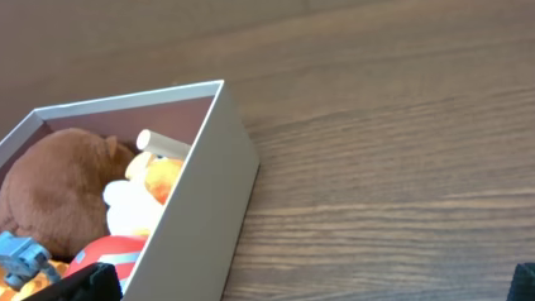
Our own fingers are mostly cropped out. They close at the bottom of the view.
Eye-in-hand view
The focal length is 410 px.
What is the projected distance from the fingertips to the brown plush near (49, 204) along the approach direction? 0.178 metres.
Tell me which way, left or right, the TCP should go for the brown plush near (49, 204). Left.
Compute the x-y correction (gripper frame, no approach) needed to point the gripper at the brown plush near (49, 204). Left: 0.191 metres; down: 0.097 metres.
